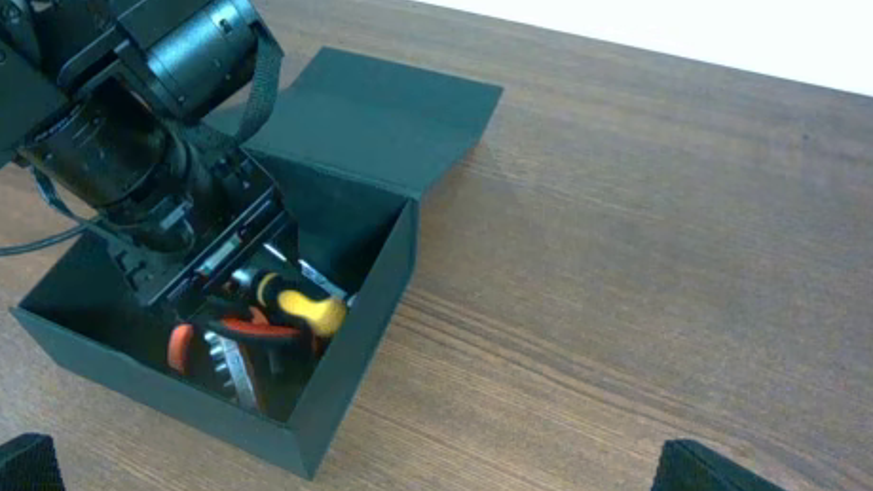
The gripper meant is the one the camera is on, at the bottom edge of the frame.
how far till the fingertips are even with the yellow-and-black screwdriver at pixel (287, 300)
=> 268 mm
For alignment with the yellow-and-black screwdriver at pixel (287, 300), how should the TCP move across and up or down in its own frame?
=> 45 mm to the left / 123 mm down
